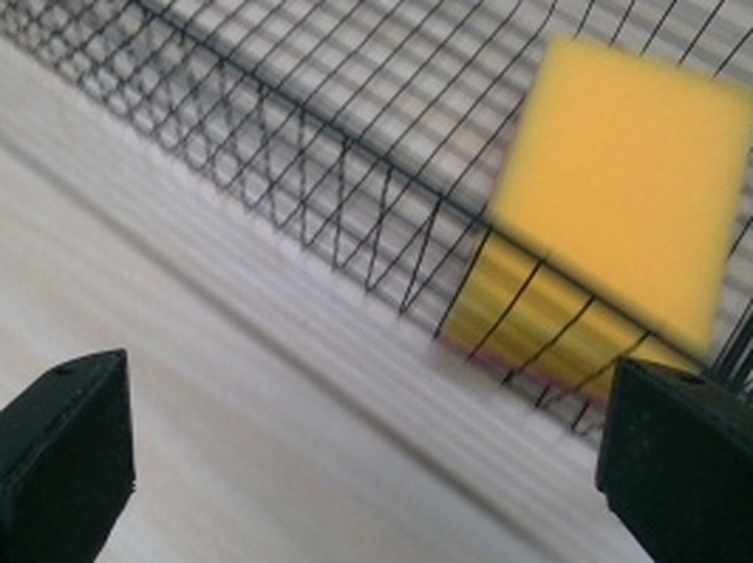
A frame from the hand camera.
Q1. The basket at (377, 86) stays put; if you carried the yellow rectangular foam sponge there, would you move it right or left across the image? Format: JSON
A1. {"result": "left"}

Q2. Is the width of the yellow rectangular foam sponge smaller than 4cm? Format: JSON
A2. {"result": false}

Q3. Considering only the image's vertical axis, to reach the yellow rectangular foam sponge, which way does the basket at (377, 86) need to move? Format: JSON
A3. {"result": "down"}

